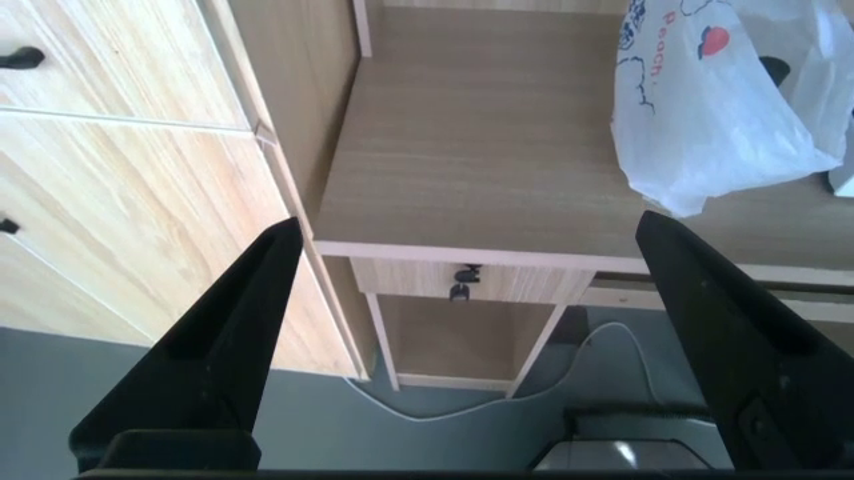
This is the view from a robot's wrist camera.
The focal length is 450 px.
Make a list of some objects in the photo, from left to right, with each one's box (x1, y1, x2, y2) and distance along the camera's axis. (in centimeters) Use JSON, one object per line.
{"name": "wooden cabinet", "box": [0, 0, 250, 129], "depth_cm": 34.7}
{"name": "wooden cabinet", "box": [0, 233, 151, 345], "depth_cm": 86.8}
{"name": "white plastic bag", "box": [611, 0, 854, 216], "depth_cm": 38.4}

